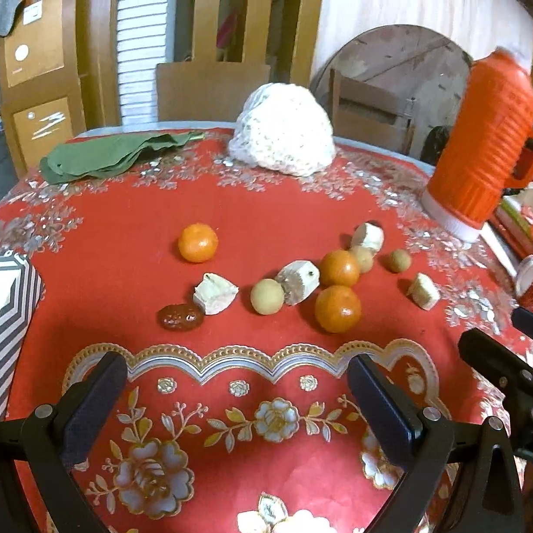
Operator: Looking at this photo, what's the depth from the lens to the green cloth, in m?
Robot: 0.324 metres, roughly.
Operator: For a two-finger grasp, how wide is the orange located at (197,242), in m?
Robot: 0.032 metres or so.
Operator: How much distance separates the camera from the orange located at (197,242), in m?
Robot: About 0.208 metres from the camera.
